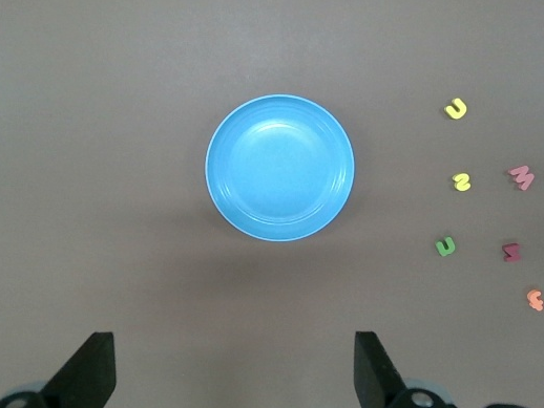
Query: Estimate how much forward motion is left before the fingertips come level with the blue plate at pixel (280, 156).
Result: roughly 402 mm
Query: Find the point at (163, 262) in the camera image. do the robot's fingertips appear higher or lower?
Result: lower
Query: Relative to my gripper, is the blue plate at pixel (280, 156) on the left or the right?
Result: right
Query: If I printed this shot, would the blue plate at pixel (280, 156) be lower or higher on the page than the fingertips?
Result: higher
